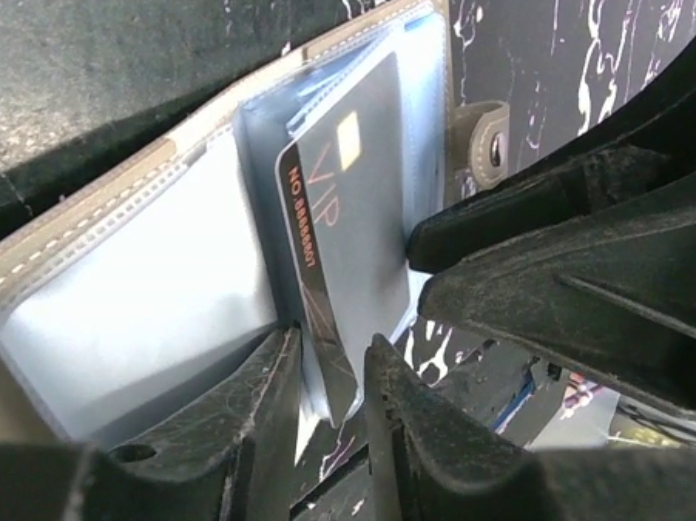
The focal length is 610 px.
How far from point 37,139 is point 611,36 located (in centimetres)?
29.6

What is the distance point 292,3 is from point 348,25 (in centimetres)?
1.6

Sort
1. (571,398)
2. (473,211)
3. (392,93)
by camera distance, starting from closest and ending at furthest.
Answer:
(392,93) → (473,211) → (571,398)

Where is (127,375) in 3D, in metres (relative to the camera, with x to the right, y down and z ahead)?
(-0.039, 0.020, 0.106)

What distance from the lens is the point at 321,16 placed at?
0.138 m

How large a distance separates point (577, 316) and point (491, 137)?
0.057m

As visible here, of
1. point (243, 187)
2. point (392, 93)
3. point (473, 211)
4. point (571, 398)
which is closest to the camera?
point (243, 187)

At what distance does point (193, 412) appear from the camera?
0.303ft

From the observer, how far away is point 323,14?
0.137 meters

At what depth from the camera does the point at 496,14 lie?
203 millimetres

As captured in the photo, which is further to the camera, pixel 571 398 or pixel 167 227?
pixel 571 398

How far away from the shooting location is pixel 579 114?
301 millimetres

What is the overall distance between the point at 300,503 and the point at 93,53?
0.521 feet

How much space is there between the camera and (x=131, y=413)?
0.109 metres

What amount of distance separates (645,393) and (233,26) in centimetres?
13.7

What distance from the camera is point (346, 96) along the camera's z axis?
0.132 m

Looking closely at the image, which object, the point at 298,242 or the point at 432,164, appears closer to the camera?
the point at 298,242

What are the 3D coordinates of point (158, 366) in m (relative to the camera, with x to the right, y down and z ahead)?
(-0.036, 0.020, 0.112)

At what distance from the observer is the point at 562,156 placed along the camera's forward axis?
0.177 metres

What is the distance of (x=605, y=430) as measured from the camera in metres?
0.735

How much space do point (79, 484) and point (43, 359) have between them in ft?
0.216

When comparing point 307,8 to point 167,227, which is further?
point 307,8

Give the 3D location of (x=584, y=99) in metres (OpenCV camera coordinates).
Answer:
(0.117, -0.080, 0.301)
